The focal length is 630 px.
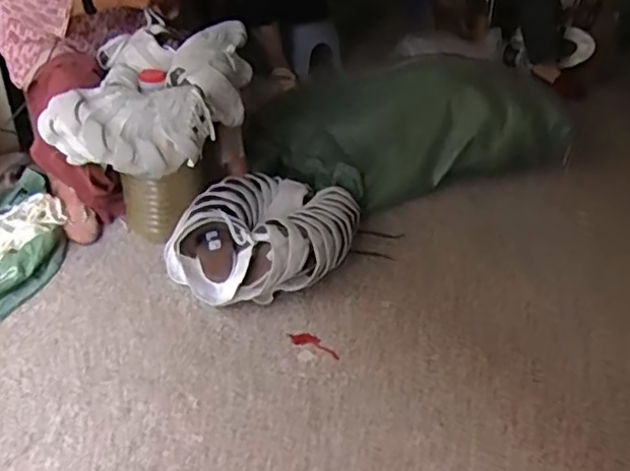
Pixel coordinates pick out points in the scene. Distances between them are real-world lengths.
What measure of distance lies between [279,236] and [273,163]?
525 mm

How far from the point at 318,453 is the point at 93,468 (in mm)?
379

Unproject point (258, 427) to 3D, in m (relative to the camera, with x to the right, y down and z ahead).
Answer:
(-0.102, 0.347, 1.136)

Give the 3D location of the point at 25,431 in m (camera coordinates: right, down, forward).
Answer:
(-0.509, 0.346, 1.109)

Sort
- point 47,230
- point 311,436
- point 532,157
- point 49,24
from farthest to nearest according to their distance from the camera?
point 532,157 > point 47,230 > point 49,24 > point 311,436

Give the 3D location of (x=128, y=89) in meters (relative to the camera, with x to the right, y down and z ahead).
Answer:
(-0.404, -0.316, 1.365)

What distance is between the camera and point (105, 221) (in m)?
1.640

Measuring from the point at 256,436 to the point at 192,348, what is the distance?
25.4 centimetres

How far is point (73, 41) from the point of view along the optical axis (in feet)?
4.838

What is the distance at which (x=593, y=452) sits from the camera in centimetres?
110.7

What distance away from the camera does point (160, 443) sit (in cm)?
110.1

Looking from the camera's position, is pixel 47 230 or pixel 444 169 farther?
pixel 444 169

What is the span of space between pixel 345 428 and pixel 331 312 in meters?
0.314

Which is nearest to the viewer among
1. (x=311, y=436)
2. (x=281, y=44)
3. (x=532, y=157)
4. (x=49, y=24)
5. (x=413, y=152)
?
(x=311, y=436)

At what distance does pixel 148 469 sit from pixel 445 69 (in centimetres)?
126.6

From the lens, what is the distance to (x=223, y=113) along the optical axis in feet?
4.697

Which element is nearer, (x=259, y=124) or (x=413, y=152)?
(x=413, y=152)

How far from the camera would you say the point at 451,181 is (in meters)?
1.852

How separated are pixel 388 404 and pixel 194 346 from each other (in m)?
0.409

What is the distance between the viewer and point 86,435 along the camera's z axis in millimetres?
1112

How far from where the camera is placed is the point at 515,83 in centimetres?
181.2

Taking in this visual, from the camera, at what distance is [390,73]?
1.864 meters
